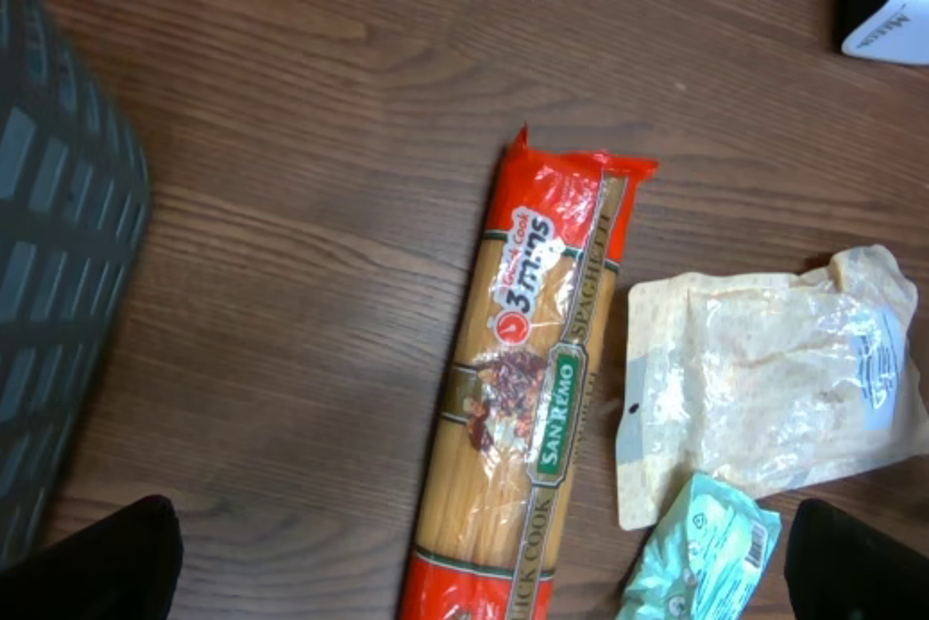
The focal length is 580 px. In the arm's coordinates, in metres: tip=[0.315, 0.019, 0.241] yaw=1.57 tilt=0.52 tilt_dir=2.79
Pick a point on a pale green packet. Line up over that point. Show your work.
Pale green packet: at (707, 554)
Spot straight below the gripper: (390, 393)
Offset right in the image ≈ 0.187 m
Offset up in the image ≈ -0.096 m
Image right, in the arm's axes = (cos(yaw), sin(yaw)) = (cos(1.57), sin(1.57)) = (0.001, 1.000)
Image up, in the arm's axes = (-sin(yaw), cos(yaw)) = (-1.000, 0.001)
Move = offset right × image right + offset up × image up = 0.187 × (0.001, 1.000) + (-0.096) × (-1.000, 0.001) = (0.096, 0.187) m
Goal = tip + move = (0.315, 0.019) + (0.096, 0.187) = (0.411, 0.206) m
Distance to move = √(0.096² + 0.187²) = 0.210 m
Lined up already (within 0.02 m)? 0.210 ≥ 0.02, so no
